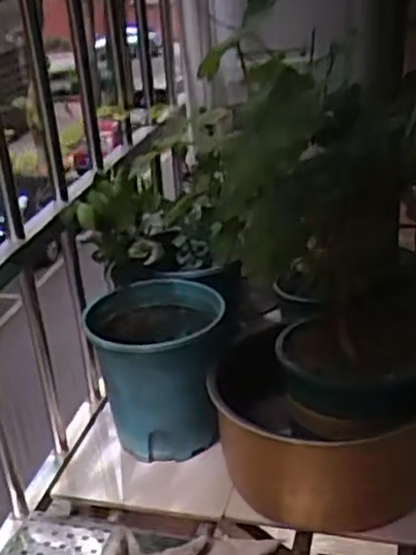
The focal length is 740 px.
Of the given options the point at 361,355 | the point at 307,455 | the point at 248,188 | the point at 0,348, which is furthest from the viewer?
the point at 0,348

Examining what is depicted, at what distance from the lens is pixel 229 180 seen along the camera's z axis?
58.4 centimetres

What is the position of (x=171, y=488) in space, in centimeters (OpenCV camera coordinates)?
(-4.1, 24.0, 81.8)

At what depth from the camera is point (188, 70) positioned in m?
1.170

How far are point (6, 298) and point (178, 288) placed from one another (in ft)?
0.666

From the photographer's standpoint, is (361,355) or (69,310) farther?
(69,310)

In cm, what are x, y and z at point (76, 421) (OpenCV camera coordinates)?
(-16.9, 18.5, 92.6)

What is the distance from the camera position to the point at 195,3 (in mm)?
1075

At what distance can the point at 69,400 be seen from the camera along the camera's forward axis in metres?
0.932

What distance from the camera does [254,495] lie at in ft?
2.428

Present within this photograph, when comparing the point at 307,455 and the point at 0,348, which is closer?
the point at 307,455

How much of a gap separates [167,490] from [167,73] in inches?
26.11

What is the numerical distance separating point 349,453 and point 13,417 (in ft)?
1.299

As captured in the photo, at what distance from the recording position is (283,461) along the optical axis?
0.681m

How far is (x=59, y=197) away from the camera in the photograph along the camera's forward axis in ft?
2.798

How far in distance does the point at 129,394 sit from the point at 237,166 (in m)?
0.330

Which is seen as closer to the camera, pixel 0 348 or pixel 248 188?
pixel 248 188

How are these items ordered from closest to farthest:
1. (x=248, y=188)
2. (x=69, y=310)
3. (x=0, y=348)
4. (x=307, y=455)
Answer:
1. (x=248, y=188)
2. (x=307, y=455)
3. (x=0, y=348)
4. (x=69, y=310)

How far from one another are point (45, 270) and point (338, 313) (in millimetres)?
342

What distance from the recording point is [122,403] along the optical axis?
2.675 feet

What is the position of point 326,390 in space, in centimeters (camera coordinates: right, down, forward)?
(11.2, 10.8, 70.1)

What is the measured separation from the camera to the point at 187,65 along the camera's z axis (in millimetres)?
1161

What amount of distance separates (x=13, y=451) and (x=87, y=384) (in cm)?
15.7
